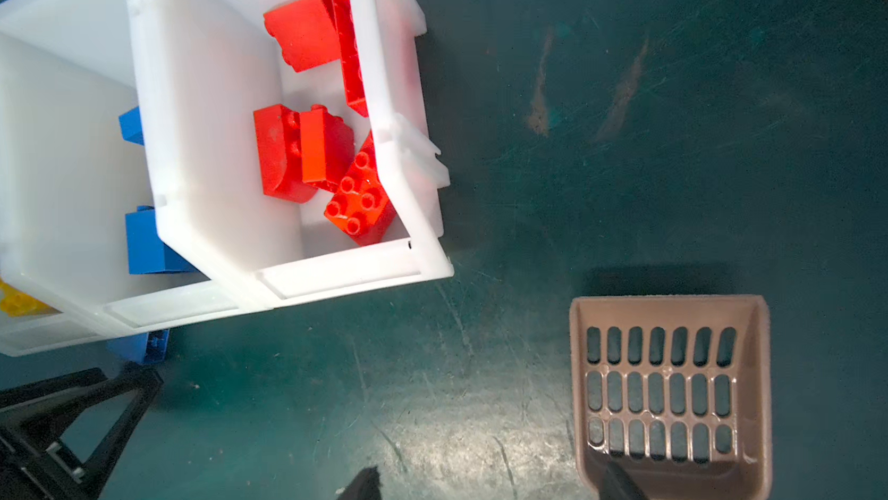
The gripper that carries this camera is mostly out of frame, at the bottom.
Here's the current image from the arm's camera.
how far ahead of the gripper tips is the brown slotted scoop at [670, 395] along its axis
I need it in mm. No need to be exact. Around 87 millimetres to go.
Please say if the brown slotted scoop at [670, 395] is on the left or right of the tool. My answer: right.
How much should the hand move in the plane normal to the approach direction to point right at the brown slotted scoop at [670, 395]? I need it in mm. The gripper should go 105 millimetres right and 52 millimetres down.
